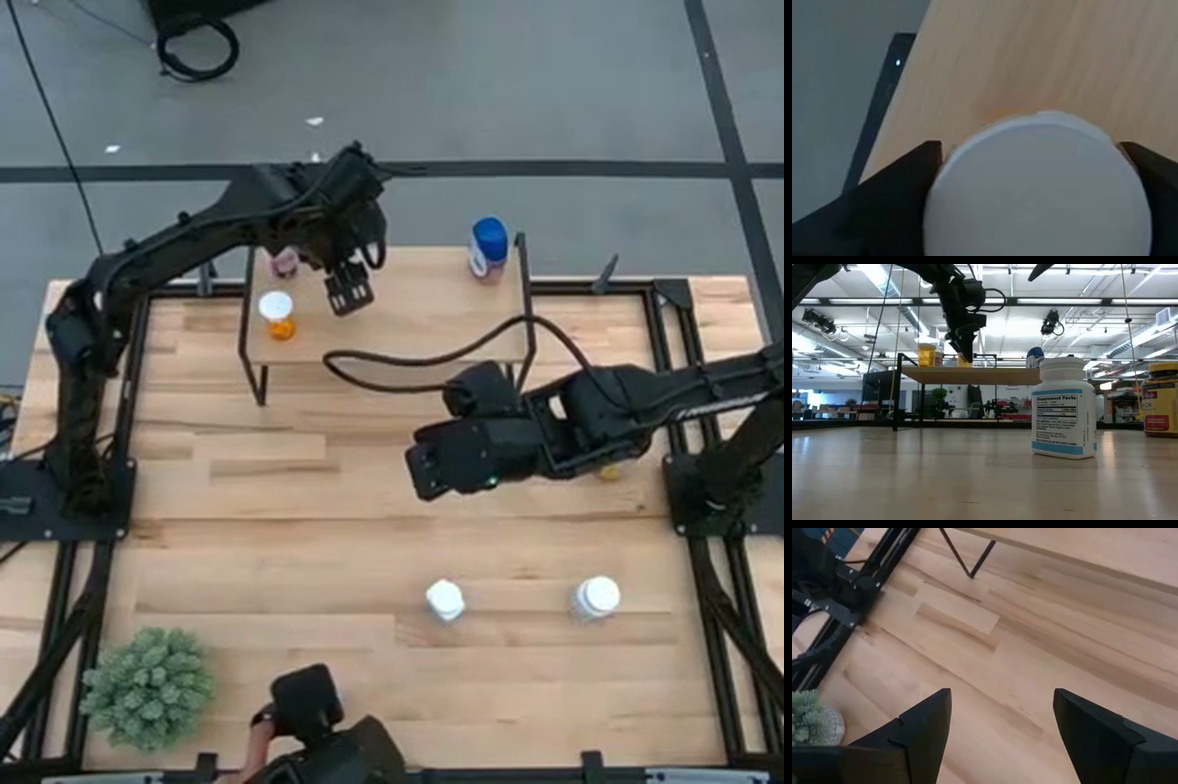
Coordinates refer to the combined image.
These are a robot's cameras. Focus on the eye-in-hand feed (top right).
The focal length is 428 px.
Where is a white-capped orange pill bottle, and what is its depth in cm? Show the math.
Pixel: (1037, 214)
Opposite edges: (924, 216), (1151, 216)
Size in pixels = 1151 - 924 = 227 px
Real size: about 4.4 cm
Depth = focal length * real size / size in pixels = 428 * 4.4 / 227 = 8.3 cm
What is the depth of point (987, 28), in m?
0.157
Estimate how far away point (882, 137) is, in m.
0.165
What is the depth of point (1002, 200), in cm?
8.2
